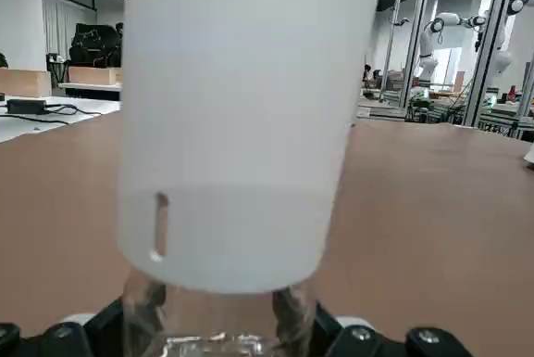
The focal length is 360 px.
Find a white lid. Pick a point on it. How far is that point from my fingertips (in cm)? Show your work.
Where the fingertips would meet: at (224, 287), depth ≈ 15.6 cm
White lid: at (238, 111), depth ≈ 8.2 cm
Ahead = object depth - fingertip depth = 8.2 - 15.6 = -7.4 cm
Right of the fingertips ≈ 0.7 cm
Down from the fingertips ≈ -6.4 cm
Straight-line distance = √(ahead² + right² + down²) = √((-7.4)² + 0.7² + (-6.4)²) = 9.8 cm
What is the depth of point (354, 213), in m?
0.379
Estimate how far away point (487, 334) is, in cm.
20.6
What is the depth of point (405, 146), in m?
0.790
